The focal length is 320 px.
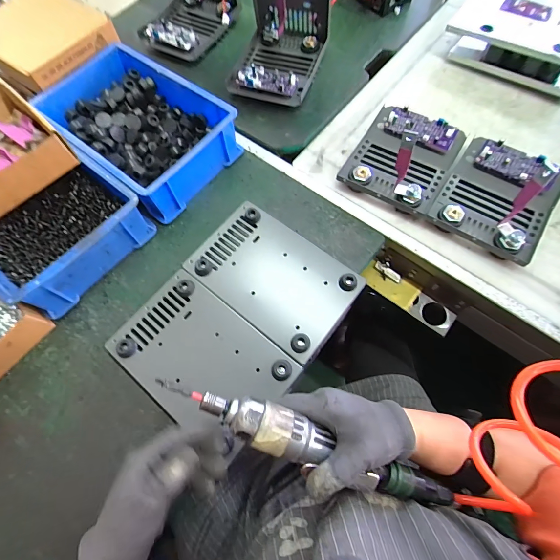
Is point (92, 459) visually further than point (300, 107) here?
No

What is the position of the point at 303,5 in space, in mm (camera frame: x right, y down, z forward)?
(46, -533, 616)

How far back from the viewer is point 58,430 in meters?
0.41

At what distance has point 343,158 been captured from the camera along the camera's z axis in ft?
1.86

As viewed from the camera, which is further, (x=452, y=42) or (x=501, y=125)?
(x=452, y=42)

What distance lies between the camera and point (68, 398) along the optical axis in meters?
0.42

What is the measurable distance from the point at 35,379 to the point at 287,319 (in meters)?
0.35

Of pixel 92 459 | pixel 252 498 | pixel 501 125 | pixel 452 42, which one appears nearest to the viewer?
pixel 92 459

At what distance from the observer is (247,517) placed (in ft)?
1.43

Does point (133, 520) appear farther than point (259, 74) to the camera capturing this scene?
No

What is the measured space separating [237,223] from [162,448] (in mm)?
319

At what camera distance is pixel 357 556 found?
224 mm

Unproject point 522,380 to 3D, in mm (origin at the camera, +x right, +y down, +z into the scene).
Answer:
(190, 79, 248)

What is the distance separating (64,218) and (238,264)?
278mm

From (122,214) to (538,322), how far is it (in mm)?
585

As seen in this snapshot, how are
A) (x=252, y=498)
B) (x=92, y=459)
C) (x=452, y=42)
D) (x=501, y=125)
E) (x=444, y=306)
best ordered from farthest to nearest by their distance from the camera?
1. (x=452, y=42)
2. (x=501, y=125)
3. (x=444, y=306)
4. (x=252, y=498)
5. (x=92, y=459)

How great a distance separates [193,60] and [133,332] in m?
0.57

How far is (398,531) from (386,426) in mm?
85

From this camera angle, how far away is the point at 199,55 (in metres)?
0.66

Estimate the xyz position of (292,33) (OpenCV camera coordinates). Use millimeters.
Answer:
(26, -513, 660)

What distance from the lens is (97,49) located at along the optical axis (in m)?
0.56

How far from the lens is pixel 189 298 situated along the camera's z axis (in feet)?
1.48

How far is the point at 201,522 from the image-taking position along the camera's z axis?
0.47 meters
